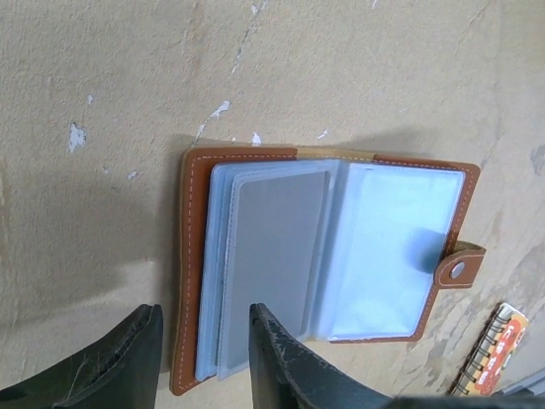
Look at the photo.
Prompt: In the direction the gripper is pointing, how far off is the wallet seen at (317, 238) in mm?
Response: 53

Prompt: Determine whether the gripper is lined up with the wallet seen at (317, 238) to a tolerance of 40 millimeters. Answer yes or no.
Response: no

